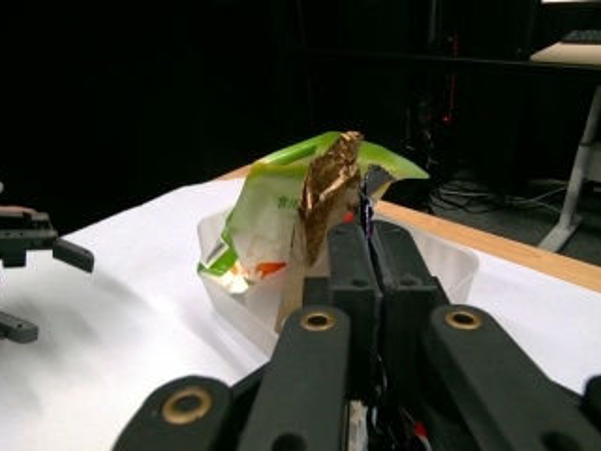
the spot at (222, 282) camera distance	39.0 centimetres
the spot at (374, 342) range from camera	7.9 centimetres
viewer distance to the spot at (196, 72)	141.4 centimetres
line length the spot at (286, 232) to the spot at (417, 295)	29.0 centimetres
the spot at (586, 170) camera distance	146.4 centimetres
